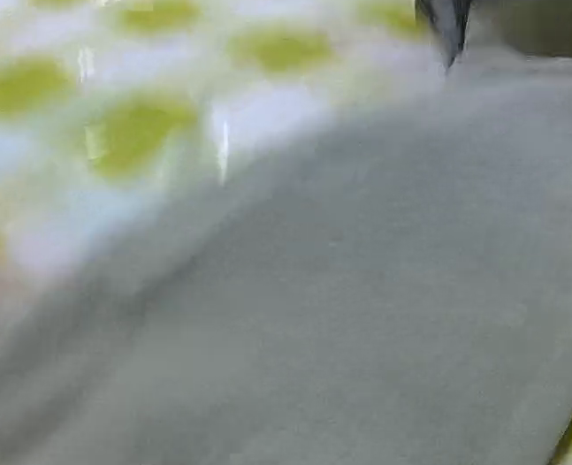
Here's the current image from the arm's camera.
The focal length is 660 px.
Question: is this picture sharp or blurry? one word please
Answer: blurry

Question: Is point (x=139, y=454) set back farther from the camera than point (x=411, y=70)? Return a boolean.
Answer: False

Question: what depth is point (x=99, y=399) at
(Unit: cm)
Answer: Estimated at 17.6 centimeters.

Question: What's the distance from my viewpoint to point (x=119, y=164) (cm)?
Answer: Estimated at 29.5 centimeters.

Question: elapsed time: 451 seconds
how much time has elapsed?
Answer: 451 seconds have elapsed.

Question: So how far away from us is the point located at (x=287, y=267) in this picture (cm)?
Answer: Depth: 20.8 centimeters.

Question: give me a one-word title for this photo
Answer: fabric

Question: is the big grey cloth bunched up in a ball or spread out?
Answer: spread out

